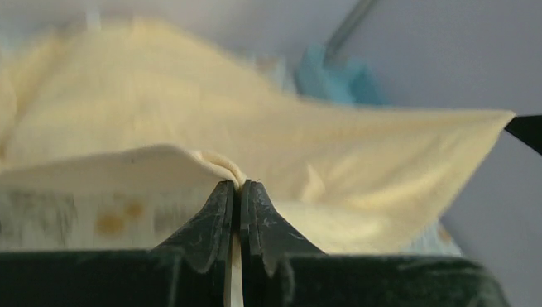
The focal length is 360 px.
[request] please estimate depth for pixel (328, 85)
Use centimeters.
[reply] About 98.1 cm.
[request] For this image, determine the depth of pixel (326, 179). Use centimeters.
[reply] Pixel (326, 179) sits about 42.0 cm away.
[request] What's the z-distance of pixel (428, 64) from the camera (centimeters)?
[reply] I'd estimate 87.5 cm.
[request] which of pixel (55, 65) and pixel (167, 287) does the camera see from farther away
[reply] It would be pixel (55, 65).
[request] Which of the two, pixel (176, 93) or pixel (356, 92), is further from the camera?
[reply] Pixel (356, 92) is farther.
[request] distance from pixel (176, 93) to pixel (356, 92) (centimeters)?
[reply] Estimated: 57.8 cm.
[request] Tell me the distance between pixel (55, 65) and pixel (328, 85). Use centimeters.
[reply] About 66.7 cm.
